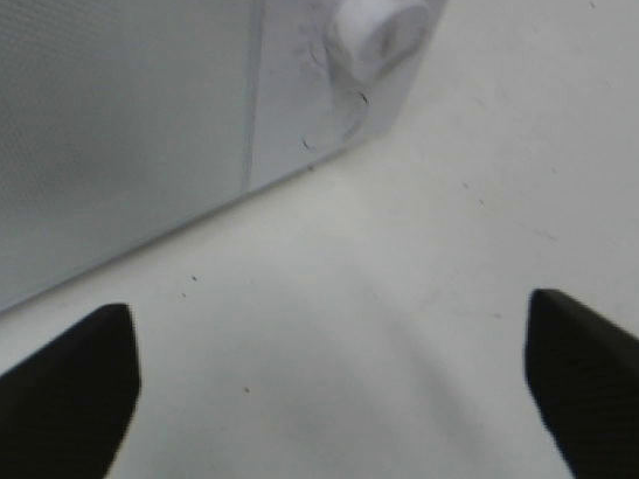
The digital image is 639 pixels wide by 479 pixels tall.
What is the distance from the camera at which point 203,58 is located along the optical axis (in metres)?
0.190

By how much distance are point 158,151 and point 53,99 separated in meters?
0.050

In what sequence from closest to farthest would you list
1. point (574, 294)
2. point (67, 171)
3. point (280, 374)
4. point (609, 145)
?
1. point (67, 171)
2. point (280, 374)
3. point (574, 294)
4. point (609, 145)

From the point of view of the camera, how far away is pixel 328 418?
25.1 cm

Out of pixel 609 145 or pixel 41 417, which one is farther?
pixel 609 145

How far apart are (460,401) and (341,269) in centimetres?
8.1

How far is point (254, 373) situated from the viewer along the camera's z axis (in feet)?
0.842

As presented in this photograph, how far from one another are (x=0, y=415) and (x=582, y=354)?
0.087 meters

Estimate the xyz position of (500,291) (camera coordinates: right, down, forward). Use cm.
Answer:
(9.1, 2.6, 29.1)

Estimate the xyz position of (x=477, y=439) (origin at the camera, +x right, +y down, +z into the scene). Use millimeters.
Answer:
(69, 87, 255)

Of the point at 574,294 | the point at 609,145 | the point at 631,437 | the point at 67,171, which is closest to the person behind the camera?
the point at 631,437

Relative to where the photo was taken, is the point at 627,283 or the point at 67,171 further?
the point at 627,283

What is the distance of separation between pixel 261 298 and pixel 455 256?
0.335 feet

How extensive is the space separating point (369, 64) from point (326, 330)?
12.1cm

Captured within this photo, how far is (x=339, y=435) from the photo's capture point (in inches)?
9.80

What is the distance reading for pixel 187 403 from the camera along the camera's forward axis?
24.7cm

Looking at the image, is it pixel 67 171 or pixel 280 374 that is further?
pixel 280 374

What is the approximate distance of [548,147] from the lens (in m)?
0.342

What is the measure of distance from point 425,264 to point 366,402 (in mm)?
77

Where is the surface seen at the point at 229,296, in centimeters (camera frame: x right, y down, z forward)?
(-4.2, 2.6, 27.3)

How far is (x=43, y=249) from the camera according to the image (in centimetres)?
22.1

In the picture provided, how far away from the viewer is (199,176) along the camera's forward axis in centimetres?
24.3

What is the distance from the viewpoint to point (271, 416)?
249 mm
